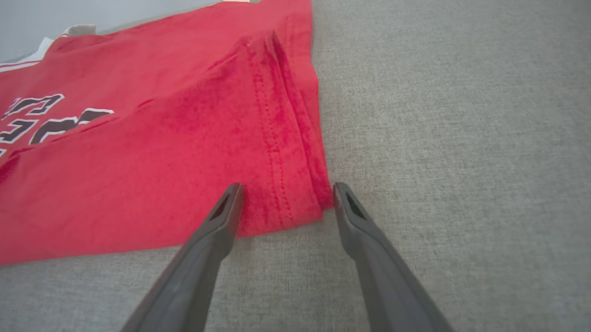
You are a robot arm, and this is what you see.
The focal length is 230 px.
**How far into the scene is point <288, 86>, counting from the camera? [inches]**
4.4 inches

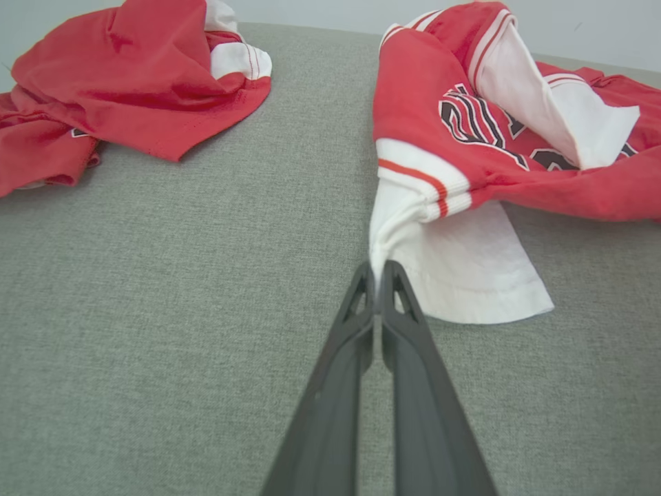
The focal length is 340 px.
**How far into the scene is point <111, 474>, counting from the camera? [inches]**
5.6 inches

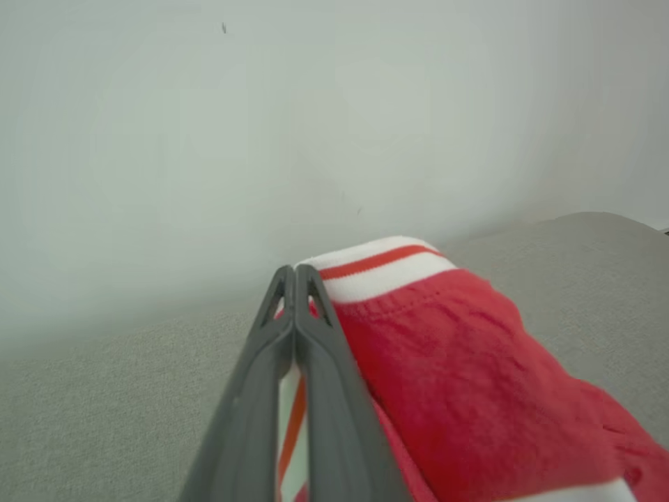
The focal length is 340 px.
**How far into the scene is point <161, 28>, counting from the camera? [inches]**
11.1 inches

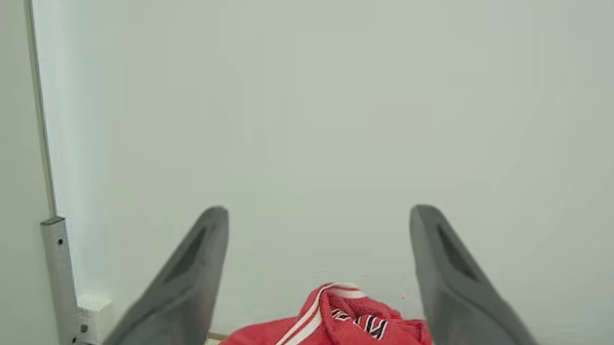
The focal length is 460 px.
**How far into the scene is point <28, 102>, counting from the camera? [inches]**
31.8 inches

